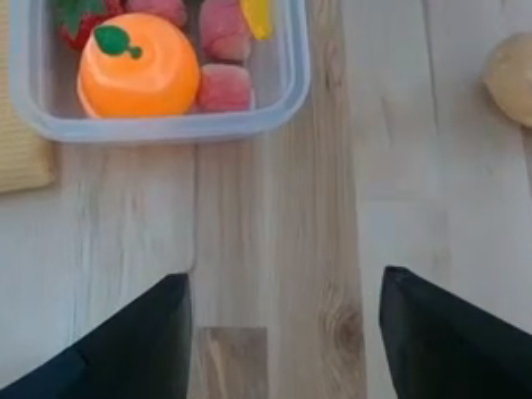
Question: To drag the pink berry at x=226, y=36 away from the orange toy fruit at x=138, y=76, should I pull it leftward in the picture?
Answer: no

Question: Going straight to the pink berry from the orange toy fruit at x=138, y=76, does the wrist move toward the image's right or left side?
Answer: right

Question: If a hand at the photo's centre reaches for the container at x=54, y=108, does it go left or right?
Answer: left

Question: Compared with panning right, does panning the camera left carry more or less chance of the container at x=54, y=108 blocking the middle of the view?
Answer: more

